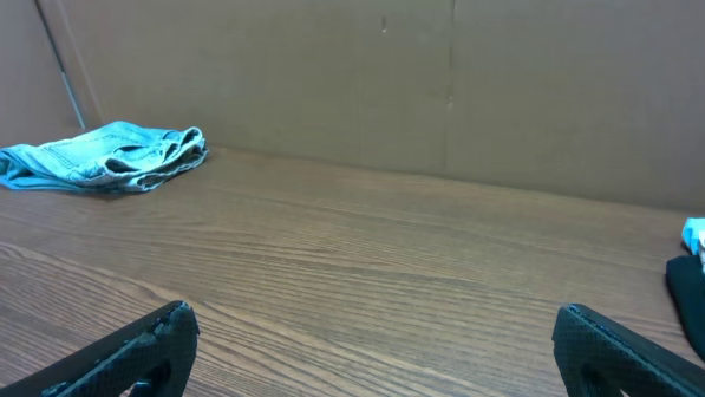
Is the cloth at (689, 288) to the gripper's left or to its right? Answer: right
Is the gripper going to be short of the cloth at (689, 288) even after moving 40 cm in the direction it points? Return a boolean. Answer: false
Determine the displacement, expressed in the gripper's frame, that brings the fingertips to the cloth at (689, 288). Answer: right by 30.4 cm / down by 17.5 cm / forward by 22.2 cm
